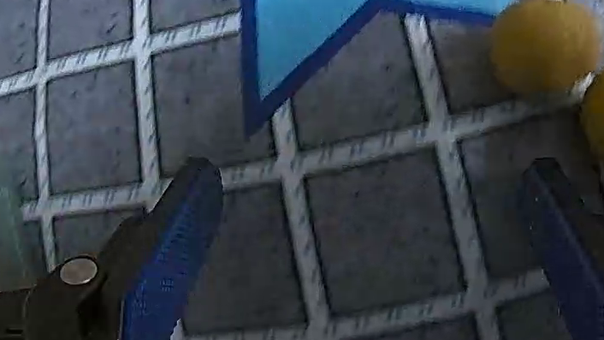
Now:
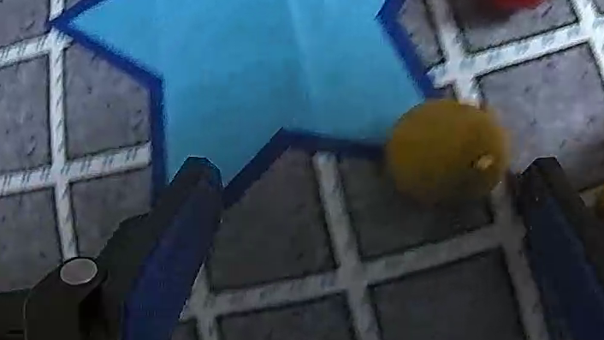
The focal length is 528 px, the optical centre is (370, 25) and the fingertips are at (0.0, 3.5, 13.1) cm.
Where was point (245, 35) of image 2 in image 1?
out of view
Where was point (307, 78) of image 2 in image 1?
out of view
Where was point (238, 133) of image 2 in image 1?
out of view
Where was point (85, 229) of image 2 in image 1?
[167, 98]
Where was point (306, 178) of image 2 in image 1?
[397, 38]
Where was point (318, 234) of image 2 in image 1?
[409, 89]
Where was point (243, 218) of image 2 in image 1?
[334, 77]
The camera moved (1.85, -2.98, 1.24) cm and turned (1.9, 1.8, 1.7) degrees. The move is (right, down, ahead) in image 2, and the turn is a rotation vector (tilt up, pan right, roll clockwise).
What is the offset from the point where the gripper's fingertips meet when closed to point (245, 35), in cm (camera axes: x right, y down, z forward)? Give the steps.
Match in image 1: out of view, so can't triangulate
Depth by eye ≈ 14.2 cm
Right of the camera = (x - centre x) × depth / focal length = (245 - 370) × 14.2 / 528 = -3.4 cm
Down from the camera = (y - centre y) × depth / focal length = (35 - 25) × 14.2 / 528 = 0.3 cm
Offset = (right, down, depth) - fingertips = (-3.4, 0.3, 14.2) - (0.0, 3.5, 13.1) = (-3.4, -3.2, 1.1) cm
Is that point where the fingertips would close? no
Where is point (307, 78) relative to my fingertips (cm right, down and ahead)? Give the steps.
Match in image 1: out of view, so can't triangulate
Depth by eye ≈ 13.5 cm
Right of the camera = (x - centre x) × depth / focal length = (307 - 370) × 13.5 / 528 = -1.6 cm
Down from the camera = (y - centre y) × depth / focal length = (78 - 25) × 13.5 / 528 = 1.4 cm
Offset = (right, down, depth) - fingertips = (-1.6, 1.4, 13.5) - (0.0, 3.5, 13.1) = (-1.6, -2.1, 0.4) cm
Is that point where the fingertips would close? no
